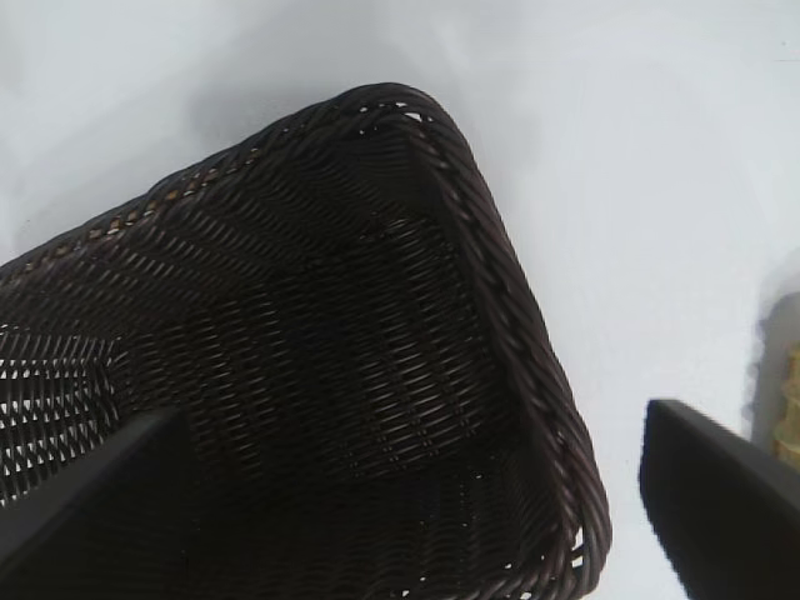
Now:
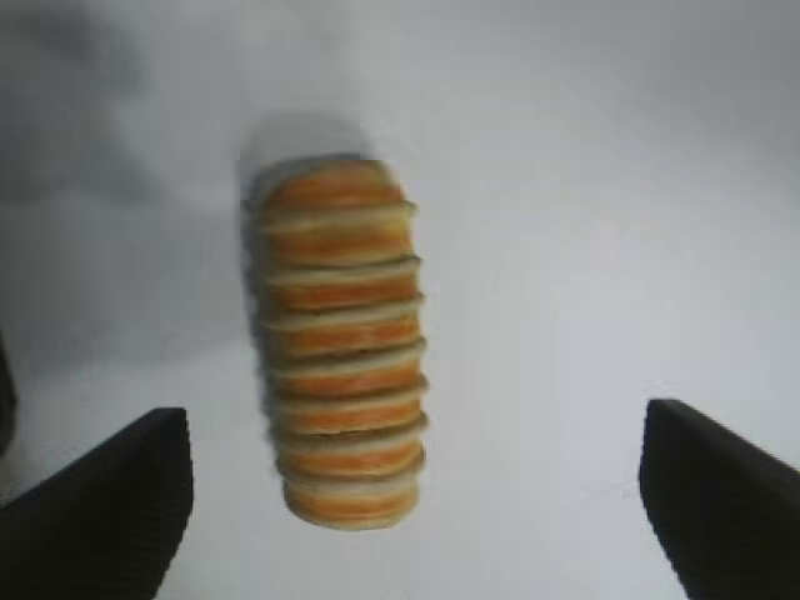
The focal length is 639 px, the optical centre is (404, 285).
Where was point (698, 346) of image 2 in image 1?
out of view
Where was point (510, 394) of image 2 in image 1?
out of view
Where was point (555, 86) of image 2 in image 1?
out of view
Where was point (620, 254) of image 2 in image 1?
out of view
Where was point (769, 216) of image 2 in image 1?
out of view
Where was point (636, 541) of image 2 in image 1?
out of view
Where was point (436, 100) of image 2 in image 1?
out of view
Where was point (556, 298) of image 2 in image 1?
out of view
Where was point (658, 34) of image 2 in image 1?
out of view
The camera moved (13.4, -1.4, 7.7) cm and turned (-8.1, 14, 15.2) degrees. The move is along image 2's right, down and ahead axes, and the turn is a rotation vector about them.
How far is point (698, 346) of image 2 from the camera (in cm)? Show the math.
In image 1: out of view, so can't triangulate
Estimated depth ≈ 24.3 cm
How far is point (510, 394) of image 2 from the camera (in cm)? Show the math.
In image 1: out of view, so can't triangulate
Estimated depth ≈ 24.4 cm
